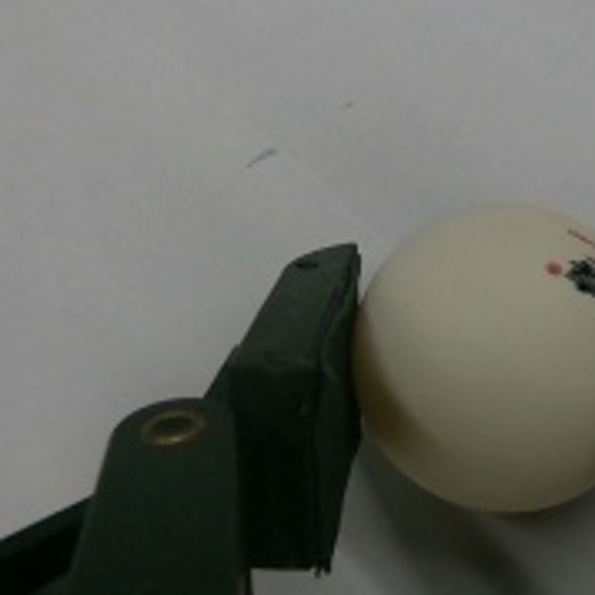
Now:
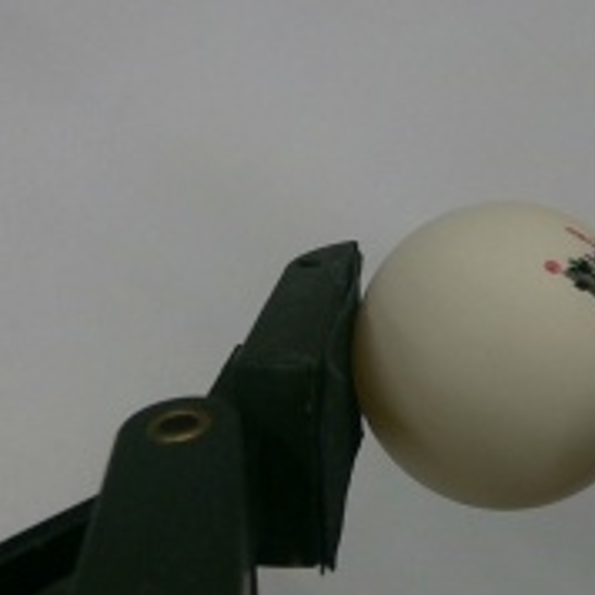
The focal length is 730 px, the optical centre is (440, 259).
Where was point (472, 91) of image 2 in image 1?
out of view
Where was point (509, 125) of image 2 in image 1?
out of view
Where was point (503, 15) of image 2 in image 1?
out of view
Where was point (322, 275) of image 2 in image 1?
on the gripper
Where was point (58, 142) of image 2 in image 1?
out of view
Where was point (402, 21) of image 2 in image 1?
out of view
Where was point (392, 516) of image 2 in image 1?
out of view
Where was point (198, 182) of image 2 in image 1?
out of view
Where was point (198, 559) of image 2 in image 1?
on the gripper
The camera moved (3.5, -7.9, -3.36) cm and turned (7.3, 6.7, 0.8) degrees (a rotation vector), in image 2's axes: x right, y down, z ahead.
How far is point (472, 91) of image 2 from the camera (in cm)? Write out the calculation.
Same point in image 1: out of view, so can't triangulate
Estimated depth ≈ 26.7 cm
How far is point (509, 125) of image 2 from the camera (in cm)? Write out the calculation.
Same point in image 1: out of view, so can't triangulate
Estimated depth ≈ 26.1 cm
